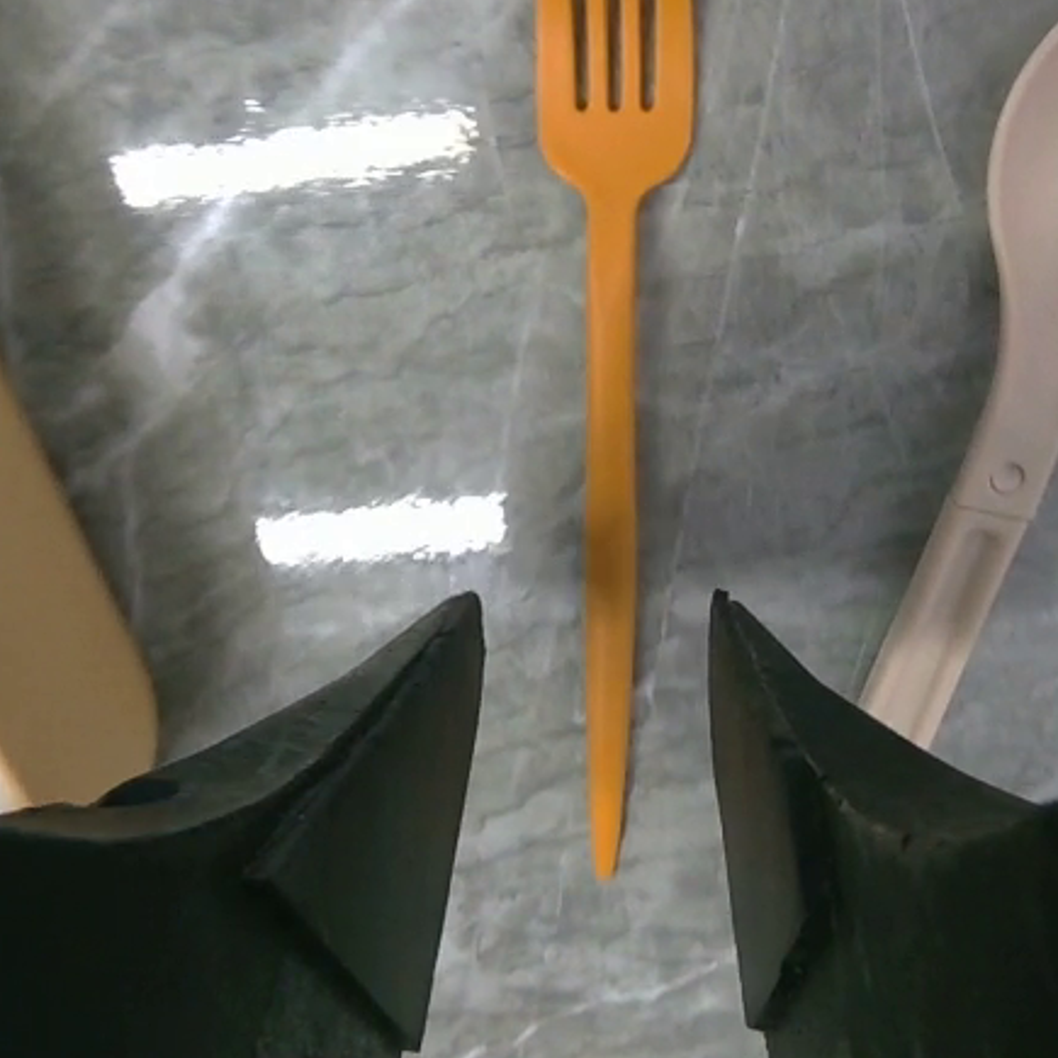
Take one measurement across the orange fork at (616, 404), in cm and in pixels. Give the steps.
True size ≈ 15.3 cm
Edges: (616, 8), (616, 864)
Size in pixels = 864 - 8 = 856 px
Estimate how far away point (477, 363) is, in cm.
15.8
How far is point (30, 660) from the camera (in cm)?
14.8
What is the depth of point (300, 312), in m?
0.157
